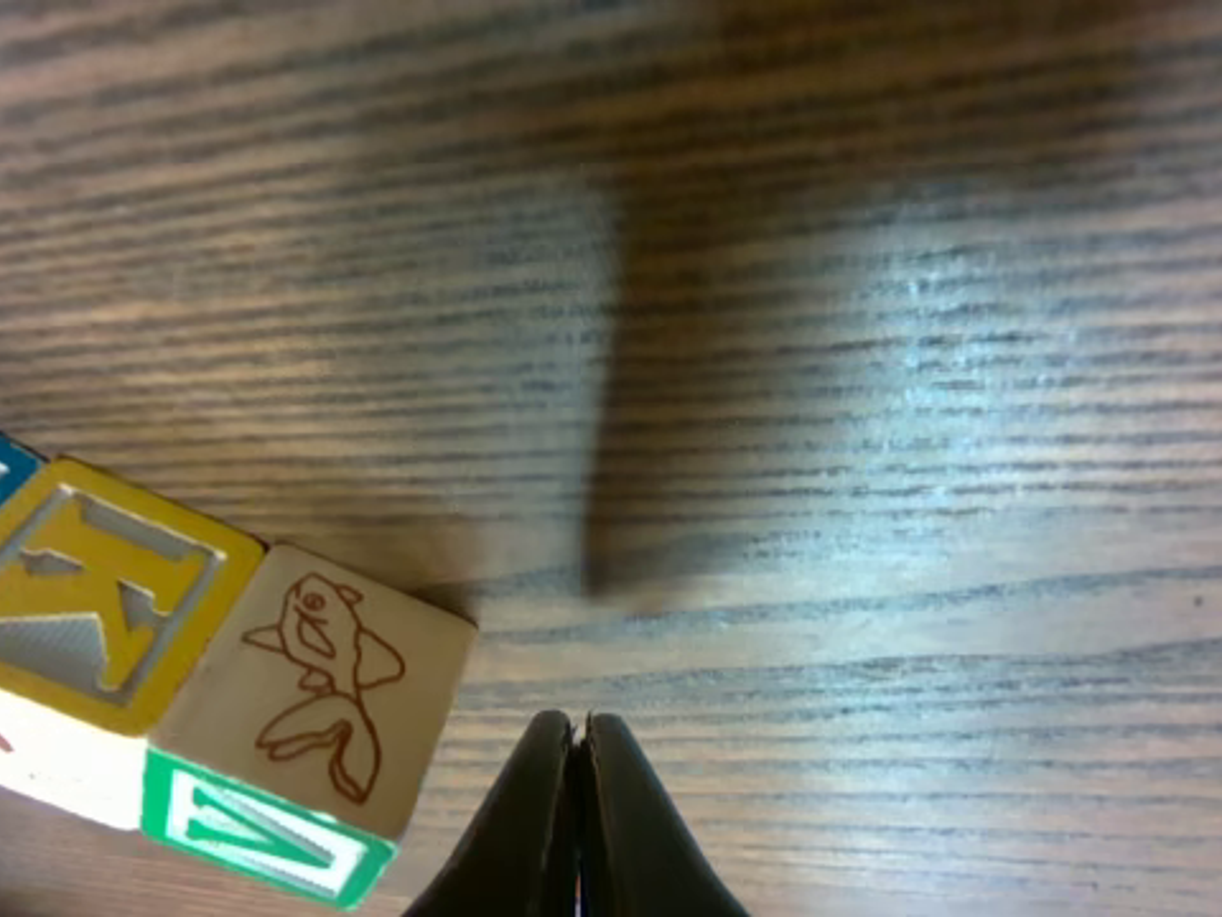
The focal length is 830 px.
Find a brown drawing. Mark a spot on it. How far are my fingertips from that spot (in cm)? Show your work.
Where the fingertips would meet: at (571, 758), depth ≈ 9.5 cm
Brown drawing: at (352, 663), depth ≈ 10.2 cm
Forward = object depth - fingertip depth = 10.2 - 9.5 = 0.7 cm
Right of the fingertips ≈ -2.7 cm
Down from the fingertips ≈ -0.9 cm
Straight-line distance = √(forward² + right² + down²) = √(0.7² + (-2.7)² + (-0.9)²) = 2.9 cm
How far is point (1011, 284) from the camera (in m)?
0.065
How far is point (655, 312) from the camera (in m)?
0.074
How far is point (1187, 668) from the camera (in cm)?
8.9
